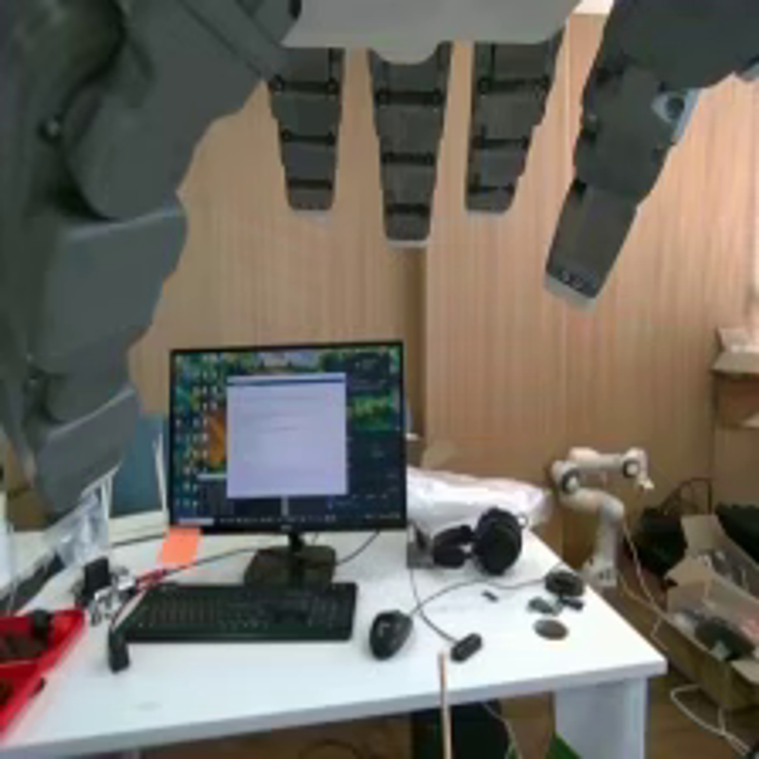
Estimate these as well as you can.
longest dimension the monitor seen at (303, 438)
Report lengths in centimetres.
about 53.2 centimeters
